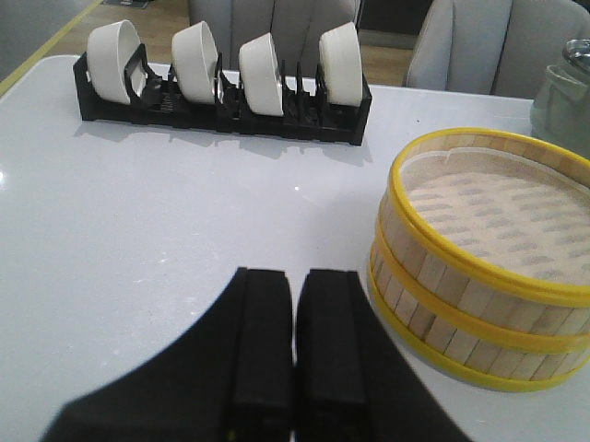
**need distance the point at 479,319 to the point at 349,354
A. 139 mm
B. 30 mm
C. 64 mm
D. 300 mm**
D

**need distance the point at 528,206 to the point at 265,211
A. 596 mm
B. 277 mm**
B

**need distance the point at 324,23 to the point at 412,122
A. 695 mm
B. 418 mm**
A

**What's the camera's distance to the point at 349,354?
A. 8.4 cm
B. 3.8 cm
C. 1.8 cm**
A

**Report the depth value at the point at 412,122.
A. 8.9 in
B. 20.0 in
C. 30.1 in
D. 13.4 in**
C

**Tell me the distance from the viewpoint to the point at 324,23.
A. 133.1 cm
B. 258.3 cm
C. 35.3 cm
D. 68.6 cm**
A

